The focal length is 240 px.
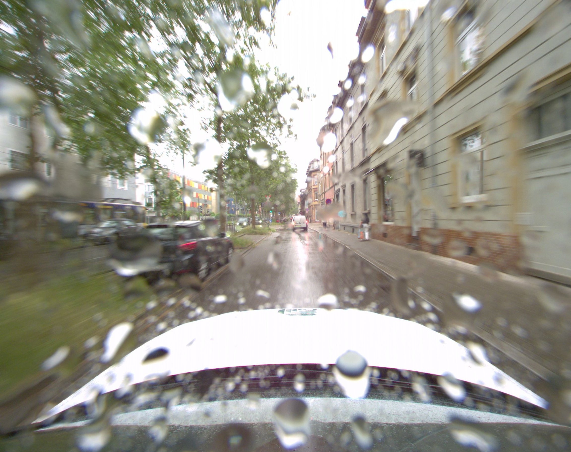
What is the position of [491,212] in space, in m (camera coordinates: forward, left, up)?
(5.44, -4.81, 0.31)

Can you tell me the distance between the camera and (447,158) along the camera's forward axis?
22.7ft

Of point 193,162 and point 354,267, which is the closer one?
point 354,267

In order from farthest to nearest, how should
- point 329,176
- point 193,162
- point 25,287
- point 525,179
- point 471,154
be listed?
point 329,176 → point 193,162 → point 471,154 → point 525,179 → point 25,287

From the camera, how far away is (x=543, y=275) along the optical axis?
452 centimetres

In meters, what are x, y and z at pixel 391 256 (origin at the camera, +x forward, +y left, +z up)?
(8.33, -3.72, -1.04)

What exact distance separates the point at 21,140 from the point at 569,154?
866cm

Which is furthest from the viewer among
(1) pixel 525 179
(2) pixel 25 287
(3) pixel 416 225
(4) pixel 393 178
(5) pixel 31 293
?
(4) pixel 393 178

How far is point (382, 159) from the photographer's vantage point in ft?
39.1

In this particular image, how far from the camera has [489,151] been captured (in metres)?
5.41

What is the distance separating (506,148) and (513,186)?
0.82 meters

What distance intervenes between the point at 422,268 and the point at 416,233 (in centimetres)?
365

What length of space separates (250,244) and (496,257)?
10.00 meters

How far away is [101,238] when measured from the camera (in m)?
5.69

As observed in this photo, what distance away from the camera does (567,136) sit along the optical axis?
3.91m

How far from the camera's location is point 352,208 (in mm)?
18531

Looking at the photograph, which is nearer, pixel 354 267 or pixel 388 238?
pixel 354 267

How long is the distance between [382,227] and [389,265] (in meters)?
5.41

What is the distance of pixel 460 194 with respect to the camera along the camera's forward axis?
262 inches

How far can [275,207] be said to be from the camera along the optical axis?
206ft

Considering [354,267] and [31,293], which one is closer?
[31,293]

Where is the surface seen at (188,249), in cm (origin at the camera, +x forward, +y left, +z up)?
(540, 214, -50)

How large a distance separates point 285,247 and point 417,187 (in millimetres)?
6488
